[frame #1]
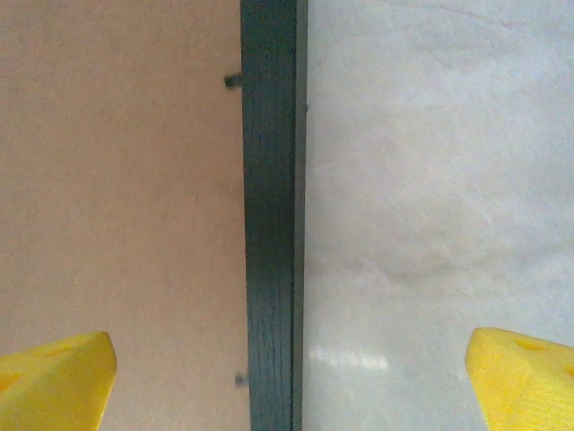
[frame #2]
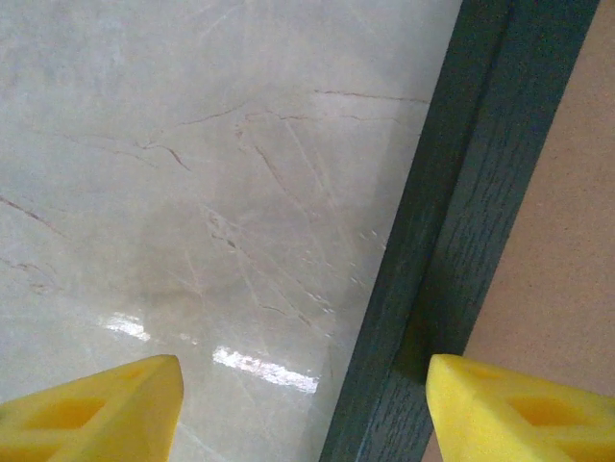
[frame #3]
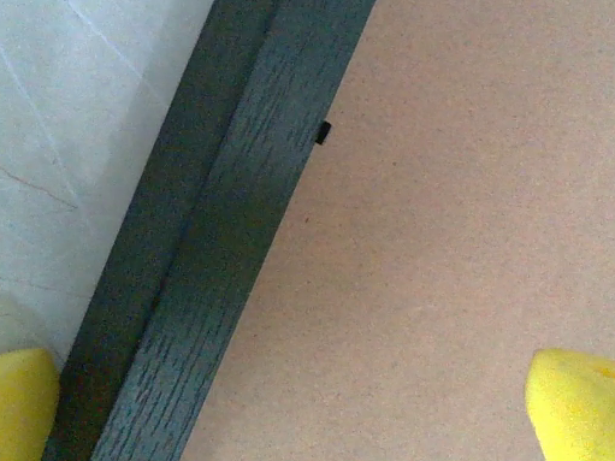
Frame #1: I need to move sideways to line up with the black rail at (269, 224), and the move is 0.007 metres left.
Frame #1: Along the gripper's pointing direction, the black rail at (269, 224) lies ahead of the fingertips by 0.051 metres.
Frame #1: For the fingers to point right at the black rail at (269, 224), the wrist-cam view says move up.
